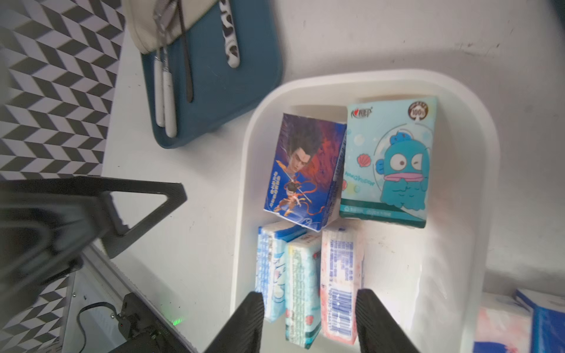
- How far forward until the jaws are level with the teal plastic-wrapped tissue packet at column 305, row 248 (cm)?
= 5.0
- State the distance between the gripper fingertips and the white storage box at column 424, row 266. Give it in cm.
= 12.6
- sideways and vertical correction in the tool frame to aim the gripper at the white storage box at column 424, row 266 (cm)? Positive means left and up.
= -10.5, -4.3
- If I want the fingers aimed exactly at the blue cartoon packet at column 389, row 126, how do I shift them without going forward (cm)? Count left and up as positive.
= -5.5, 6.2
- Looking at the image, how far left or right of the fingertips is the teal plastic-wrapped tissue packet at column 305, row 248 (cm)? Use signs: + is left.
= -0.6
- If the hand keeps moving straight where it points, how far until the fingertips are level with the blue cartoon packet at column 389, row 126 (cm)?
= 6.1
